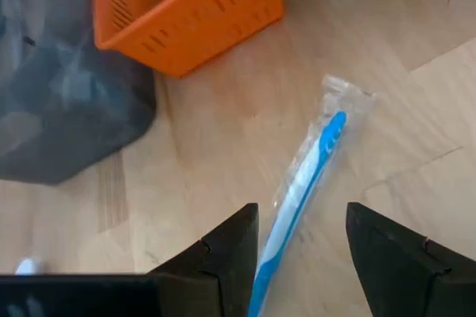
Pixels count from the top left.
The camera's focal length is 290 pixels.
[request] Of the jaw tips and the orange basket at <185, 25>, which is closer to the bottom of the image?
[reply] The jaw tips.
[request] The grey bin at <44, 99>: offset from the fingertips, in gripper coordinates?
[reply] Left: 13.0 centimetres, up: 3.4 centimetres, forward: 5.7 centimetres.
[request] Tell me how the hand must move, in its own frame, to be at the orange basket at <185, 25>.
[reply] Left: 6.0 centimetres, up: 7.1 centimetres, forward: 8.5 centimetres.
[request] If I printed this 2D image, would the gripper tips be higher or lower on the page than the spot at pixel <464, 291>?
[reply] Higher.
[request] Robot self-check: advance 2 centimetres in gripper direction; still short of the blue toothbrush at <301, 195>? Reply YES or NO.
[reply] YES.
